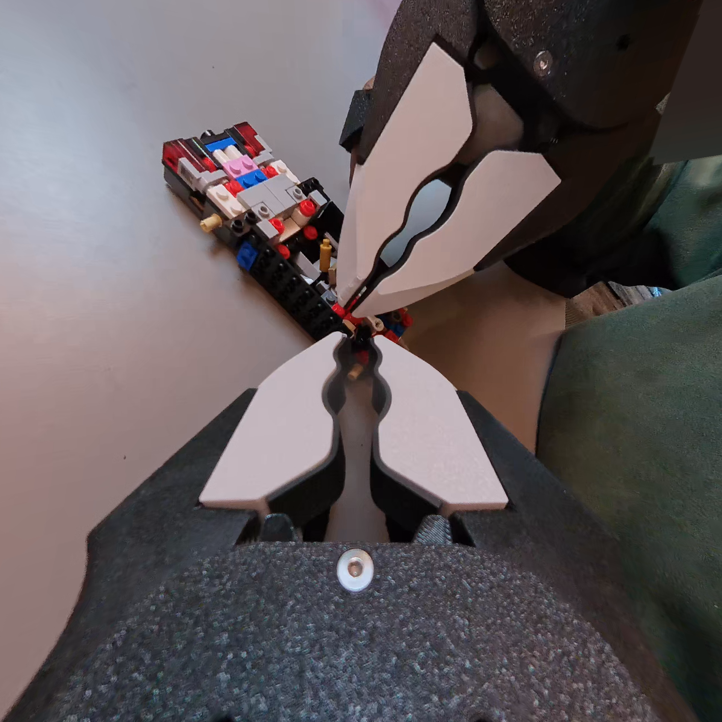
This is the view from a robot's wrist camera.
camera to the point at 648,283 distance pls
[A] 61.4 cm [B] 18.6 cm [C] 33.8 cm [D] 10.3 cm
C
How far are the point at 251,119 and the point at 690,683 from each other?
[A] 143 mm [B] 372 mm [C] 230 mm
B
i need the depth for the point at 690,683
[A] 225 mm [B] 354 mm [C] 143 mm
C
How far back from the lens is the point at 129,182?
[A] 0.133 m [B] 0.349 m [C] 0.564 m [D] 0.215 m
A
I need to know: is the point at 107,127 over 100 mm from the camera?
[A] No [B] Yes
B
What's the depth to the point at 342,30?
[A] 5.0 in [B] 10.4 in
B
